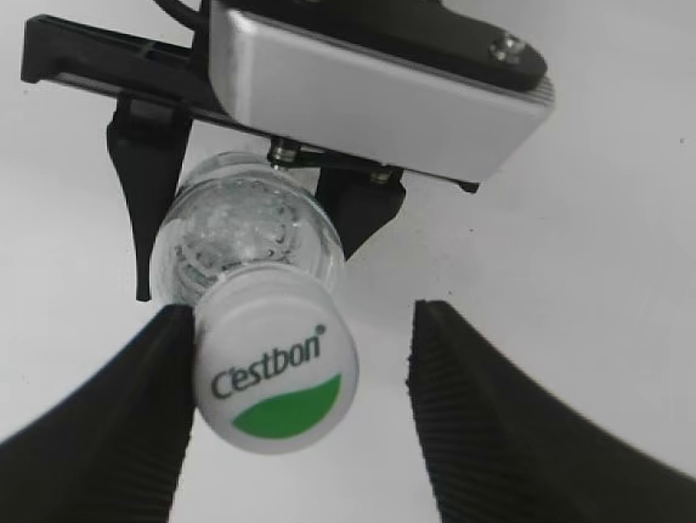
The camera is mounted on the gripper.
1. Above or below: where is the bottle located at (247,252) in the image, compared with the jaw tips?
above
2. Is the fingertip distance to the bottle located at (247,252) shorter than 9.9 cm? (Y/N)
Y
